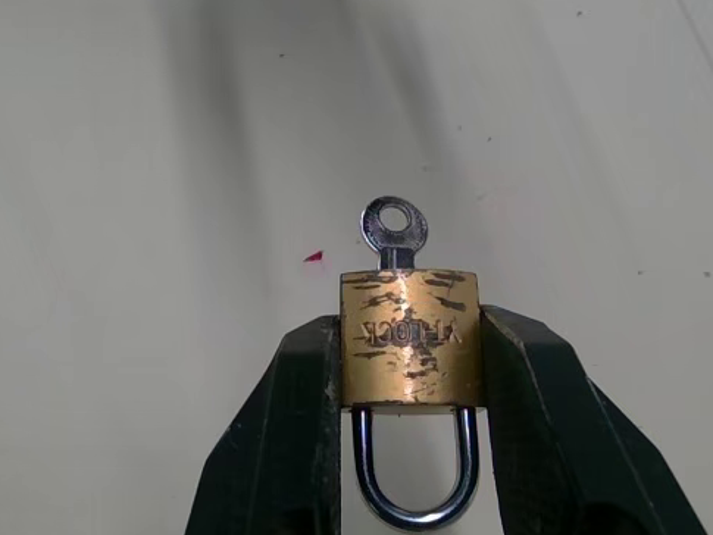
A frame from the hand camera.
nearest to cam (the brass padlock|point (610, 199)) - the brass padlock
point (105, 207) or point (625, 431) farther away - point (105, 207)
